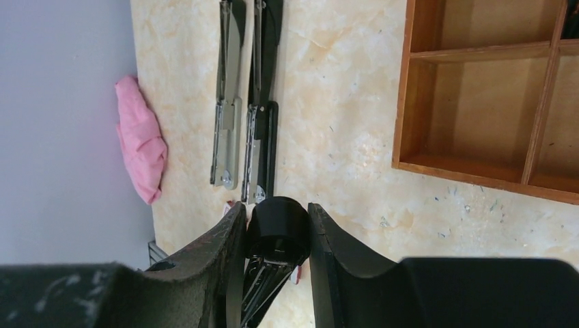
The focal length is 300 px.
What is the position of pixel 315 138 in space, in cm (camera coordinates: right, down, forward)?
(3.1, -3.3, 35.7)

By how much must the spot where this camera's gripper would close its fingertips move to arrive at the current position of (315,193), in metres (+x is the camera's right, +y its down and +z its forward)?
(0.037, 0.013, 0.222)

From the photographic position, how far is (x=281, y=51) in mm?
372

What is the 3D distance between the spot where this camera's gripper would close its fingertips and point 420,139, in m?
0.167

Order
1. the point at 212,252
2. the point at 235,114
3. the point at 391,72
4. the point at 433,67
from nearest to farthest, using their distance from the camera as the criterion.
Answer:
the point at 212,252, the point at 433,67, the point at 391,72, the point at 235,114

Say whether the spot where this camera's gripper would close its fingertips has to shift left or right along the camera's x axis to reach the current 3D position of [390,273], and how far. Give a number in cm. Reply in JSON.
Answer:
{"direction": "right", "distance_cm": 1.8}

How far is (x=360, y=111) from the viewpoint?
30.9cm

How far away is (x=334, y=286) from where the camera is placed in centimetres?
7.1

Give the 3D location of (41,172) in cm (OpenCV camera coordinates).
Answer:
(-54.8, 1.5, 64.5)

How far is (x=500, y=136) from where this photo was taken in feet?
0.736

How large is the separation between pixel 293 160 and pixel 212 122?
0.195m

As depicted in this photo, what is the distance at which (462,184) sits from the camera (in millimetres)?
252

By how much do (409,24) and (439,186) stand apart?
5.54 inches

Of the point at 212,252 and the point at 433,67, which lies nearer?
the point at 212,252

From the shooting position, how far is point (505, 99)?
0.219 meters

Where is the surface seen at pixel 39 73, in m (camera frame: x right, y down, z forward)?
(-0.527, -0.194, 0.613)

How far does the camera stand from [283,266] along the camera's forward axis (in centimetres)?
13.2

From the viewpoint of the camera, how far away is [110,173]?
74.3 cm

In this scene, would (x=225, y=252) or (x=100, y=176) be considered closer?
(x=225, y=252)

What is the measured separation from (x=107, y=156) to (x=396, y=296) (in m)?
0.836

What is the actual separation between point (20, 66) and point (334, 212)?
0.694 meters

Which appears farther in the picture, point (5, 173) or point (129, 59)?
point (129, 59)

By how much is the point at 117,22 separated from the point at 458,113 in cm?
77.1

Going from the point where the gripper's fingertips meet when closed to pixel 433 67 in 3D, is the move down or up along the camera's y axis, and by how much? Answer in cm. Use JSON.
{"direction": "up", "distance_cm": 10.2}

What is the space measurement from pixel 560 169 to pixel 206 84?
0.469m

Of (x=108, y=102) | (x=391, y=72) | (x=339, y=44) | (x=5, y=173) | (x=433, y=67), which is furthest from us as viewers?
(x=108, y=102)

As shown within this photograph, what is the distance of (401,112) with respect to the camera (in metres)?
0.231
